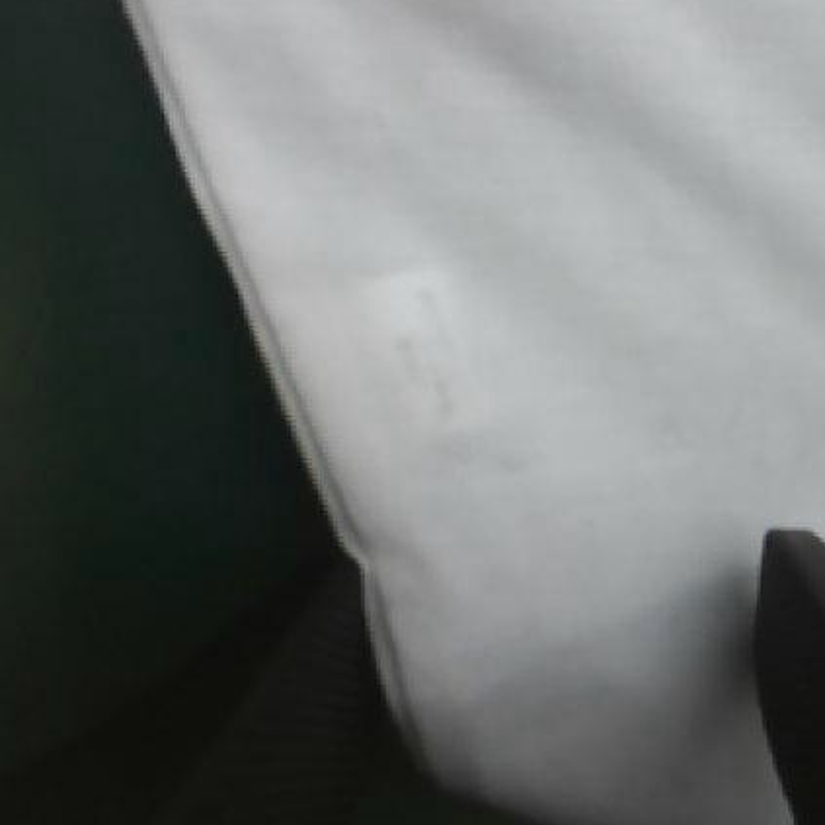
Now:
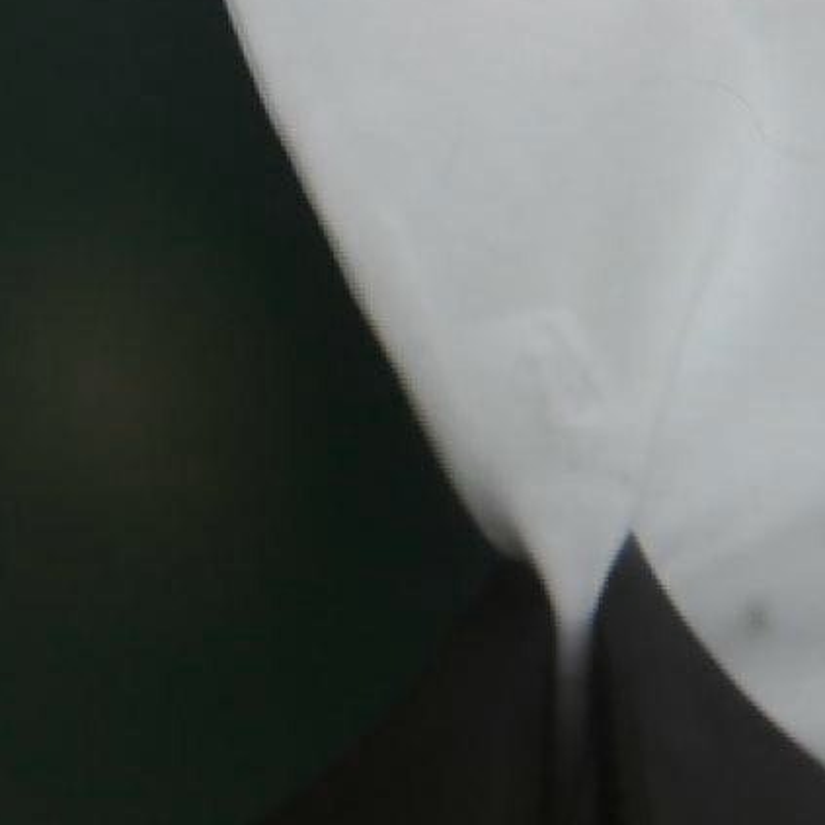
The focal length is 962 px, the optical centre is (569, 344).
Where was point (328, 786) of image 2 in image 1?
on the gripper
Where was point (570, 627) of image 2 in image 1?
moved
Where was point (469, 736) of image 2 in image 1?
on the gripper
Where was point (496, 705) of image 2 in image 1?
on the gripper
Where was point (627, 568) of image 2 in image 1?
on the gripper
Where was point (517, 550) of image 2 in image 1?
on the gripper
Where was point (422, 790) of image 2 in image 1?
on the gripper
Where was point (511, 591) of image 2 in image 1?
on the gripper
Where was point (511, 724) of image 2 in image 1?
on the gripper
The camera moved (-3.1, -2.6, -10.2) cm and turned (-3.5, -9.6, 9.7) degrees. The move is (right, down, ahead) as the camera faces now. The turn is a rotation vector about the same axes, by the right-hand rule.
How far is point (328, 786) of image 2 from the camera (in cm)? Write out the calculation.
Same point in image 1: it moves with the camera, so can't triangulate
Depth by eye ≈ 6.7 cm
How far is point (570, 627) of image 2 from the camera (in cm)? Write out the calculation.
Same point in image 1: it moved, so can't triangulate
Depth by eye ≈ 10.1 cm
